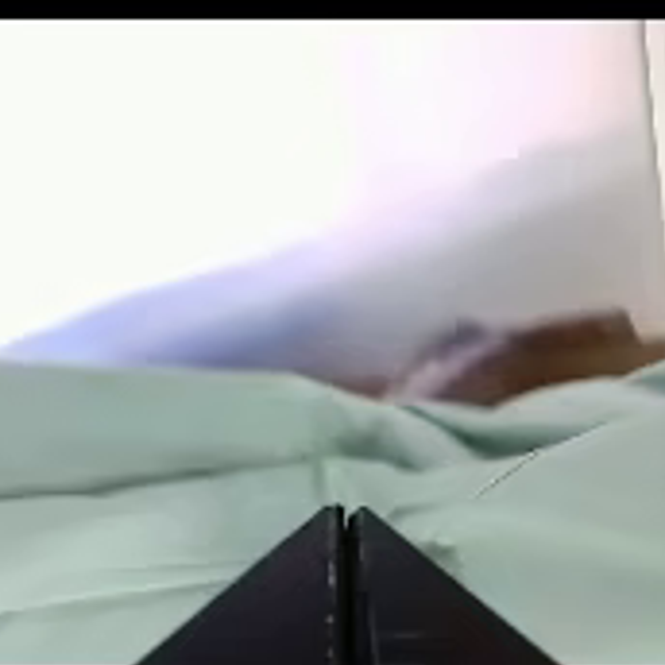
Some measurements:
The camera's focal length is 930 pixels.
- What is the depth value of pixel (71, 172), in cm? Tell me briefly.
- Around 39.7 cm.
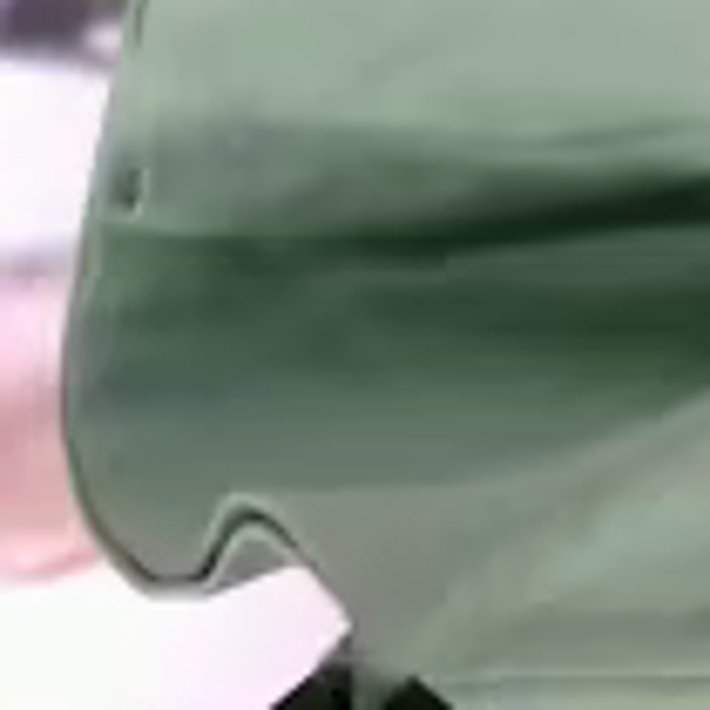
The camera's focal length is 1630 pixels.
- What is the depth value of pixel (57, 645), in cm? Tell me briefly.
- Around 30.8 cm.
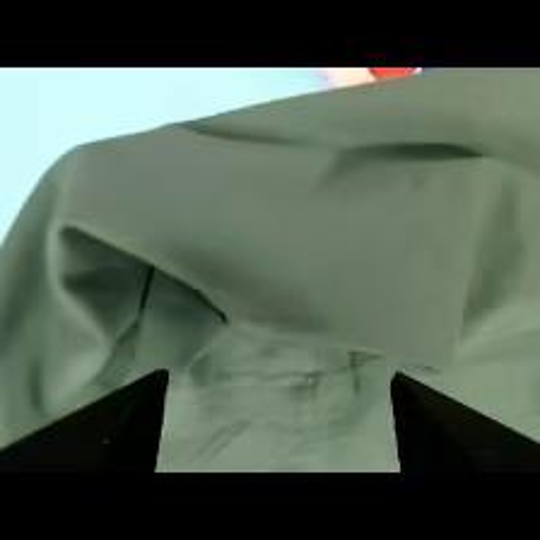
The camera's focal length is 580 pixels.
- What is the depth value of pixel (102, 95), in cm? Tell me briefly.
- Around 23.2 cm.
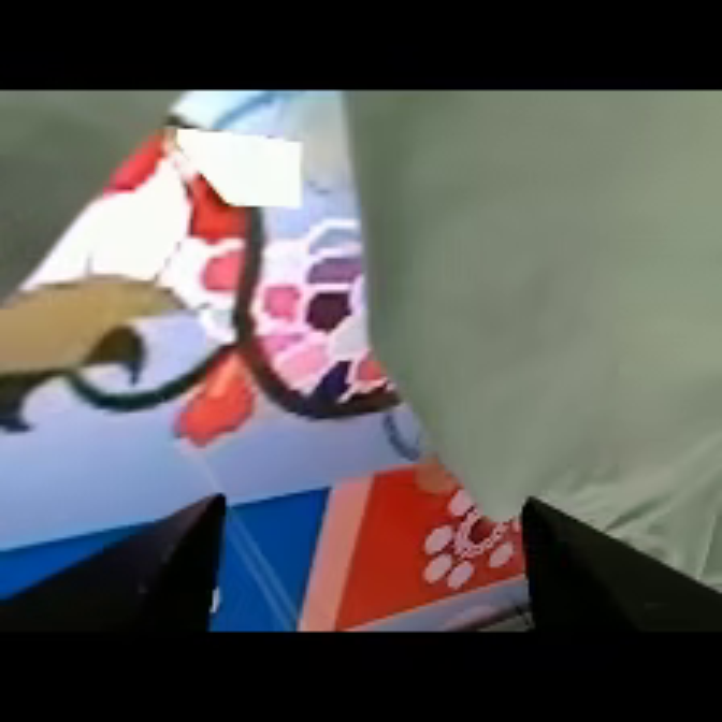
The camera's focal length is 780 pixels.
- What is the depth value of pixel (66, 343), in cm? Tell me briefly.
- Around 19.9 cm.
